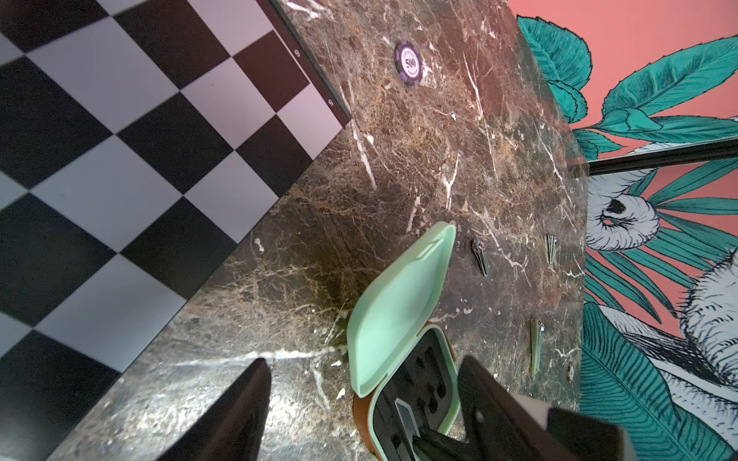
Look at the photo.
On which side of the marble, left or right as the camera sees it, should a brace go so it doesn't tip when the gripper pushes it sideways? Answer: Right.
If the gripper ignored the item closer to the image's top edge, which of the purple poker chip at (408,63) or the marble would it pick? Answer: The marble.
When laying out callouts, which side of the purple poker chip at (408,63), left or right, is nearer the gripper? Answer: Left.
